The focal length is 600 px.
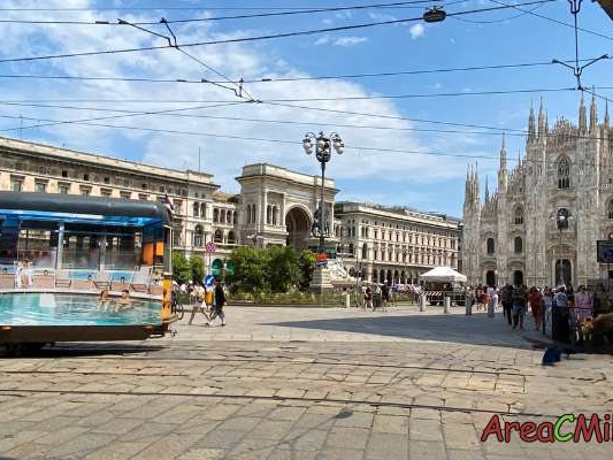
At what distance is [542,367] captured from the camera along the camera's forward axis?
10.1 meters

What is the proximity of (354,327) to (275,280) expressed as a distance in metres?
22.5

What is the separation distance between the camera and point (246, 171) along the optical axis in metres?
76.1

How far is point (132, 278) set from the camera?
10.5 meters

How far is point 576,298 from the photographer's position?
16.0m

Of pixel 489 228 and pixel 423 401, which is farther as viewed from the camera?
pixel 489 228

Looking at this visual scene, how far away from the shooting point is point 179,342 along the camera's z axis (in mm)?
13225

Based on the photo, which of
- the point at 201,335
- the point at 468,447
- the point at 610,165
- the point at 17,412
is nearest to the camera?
the point at 468,447

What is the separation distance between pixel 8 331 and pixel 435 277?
1065 inches

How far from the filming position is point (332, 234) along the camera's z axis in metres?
80.0

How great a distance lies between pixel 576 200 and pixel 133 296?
65.0 meters

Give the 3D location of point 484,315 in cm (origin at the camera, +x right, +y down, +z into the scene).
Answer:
(851, 409, 2874)

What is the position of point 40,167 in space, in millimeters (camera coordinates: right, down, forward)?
(-23791, -5612, 52650)

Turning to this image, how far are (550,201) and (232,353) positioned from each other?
65189 millimetres

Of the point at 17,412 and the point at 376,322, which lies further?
the point at 376,322

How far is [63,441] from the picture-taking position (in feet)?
16.5

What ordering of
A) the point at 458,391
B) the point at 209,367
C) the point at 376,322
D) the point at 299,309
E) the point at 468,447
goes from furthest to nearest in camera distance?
the point at 299,309, the point at 376,322, the point at 209,367, the point at 458,391, the point at 468,447

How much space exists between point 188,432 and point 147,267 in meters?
5.75

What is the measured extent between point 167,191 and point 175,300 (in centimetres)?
4933

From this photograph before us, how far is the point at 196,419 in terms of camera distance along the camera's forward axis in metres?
5.80

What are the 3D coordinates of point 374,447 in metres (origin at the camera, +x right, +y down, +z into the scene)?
(0.56, 1.80, 4.94)

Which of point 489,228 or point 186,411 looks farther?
point 489,228

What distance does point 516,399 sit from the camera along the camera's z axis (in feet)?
23.4
